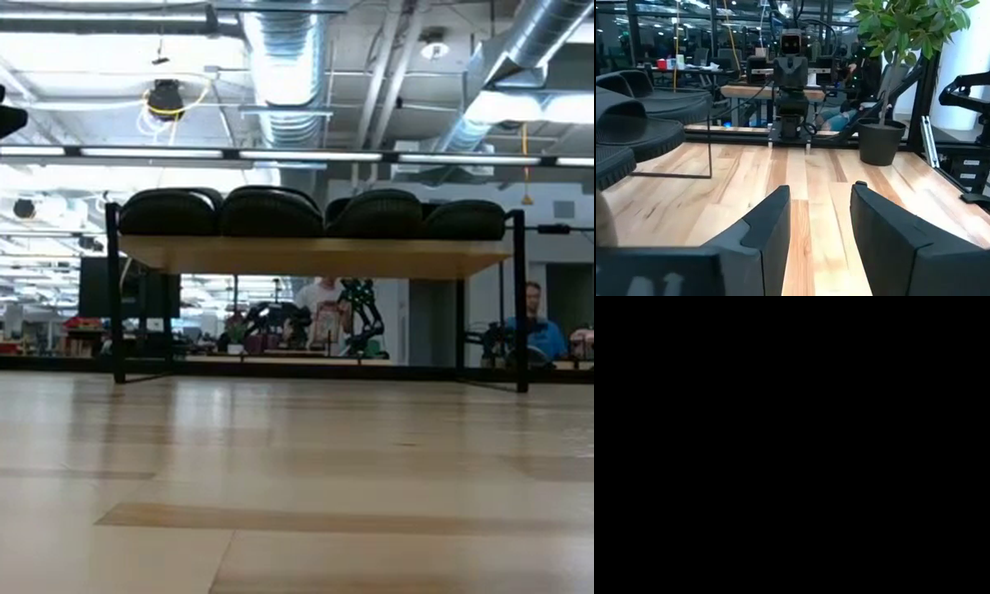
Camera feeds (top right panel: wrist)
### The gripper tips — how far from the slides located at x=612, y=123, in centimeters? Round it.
~24 centimeters

